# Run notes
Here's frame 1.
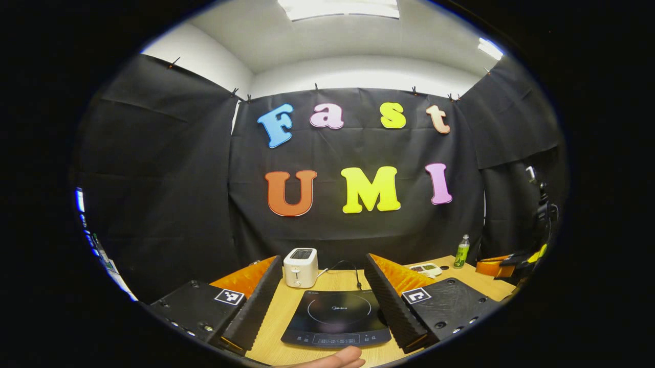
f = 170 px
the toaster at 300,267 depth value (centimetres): 56.4
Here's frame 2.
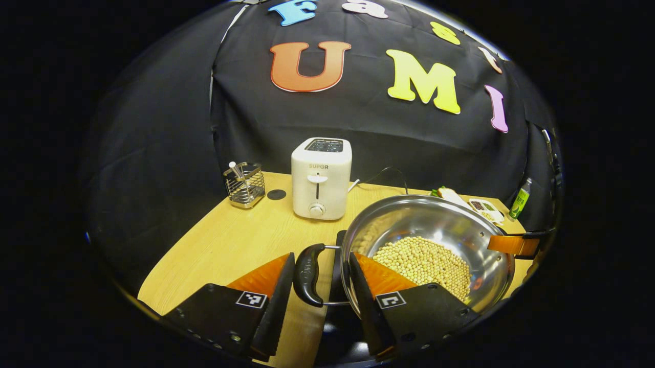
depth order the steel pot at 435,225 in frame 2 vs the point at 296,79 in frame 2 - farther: point at 296,79 in frame 2
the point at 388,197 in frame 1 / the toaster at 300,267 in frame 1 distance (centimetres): 63.9
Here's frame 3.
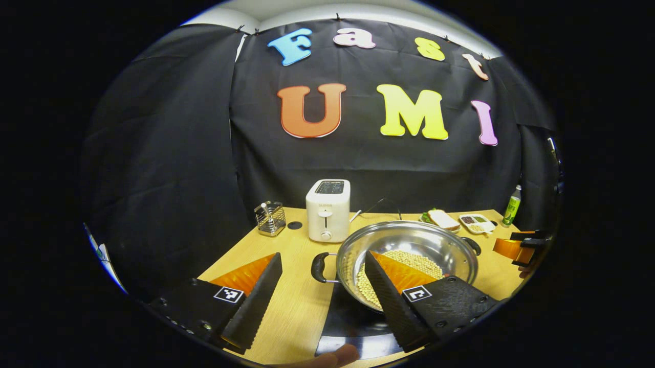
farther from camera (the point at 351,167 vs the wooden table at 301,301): point at 351,167
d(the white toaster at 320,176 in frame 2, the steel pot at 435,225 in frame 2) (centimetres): 23.5
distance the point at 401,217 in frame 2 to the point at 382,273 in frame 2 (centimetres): 16.2
